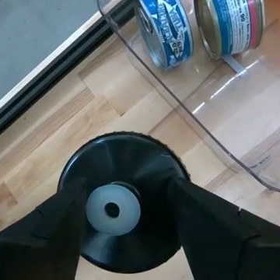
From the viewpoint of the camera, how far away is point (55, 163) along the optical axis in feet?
1.085

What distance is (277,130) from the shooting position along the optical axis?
1.018ft

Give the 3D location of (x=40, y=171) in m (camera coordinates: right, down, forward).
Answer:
(-0.137, 0.043, 0.332)

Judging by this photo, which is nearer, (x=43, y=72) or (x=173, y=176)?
(x=173, y=176)

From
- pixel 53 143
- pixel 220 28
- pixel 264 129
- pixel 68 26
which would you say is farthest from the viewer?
pixel 68 26

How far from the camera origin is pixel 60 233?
0.063 metres

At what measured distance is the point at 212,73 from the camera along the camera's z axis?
323 mm

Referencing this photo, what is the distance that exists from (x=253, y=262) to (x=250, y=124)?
10.94 inches

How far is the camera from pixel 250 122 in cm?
31.4

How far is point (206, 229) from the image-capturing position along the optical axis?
79 millimetres

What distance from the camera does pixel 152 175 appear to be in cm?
11.8

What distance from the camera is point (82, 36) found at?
324 millimetres

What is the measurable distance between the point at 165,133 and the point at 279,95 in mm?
138

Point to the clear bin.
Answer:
[230, 148]

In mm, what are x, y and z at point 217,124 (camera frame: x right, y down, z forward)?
(92, -19, 317)

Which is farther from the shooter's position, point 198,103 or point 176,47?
point 198,103

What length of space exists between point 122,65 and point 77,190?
10.76 inches

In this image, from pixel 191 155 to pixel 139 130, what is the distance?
0.071 m
